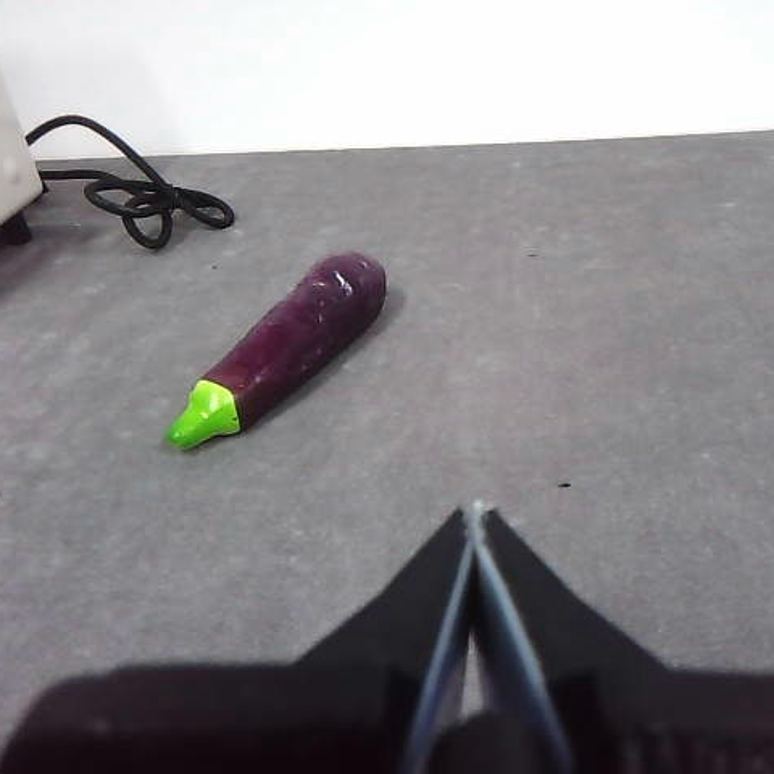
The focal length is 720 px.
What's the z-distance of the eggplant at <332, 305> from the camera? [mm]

Roughly 387 mm

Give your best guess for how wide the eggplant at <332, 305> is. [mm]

Roughly 37 mm

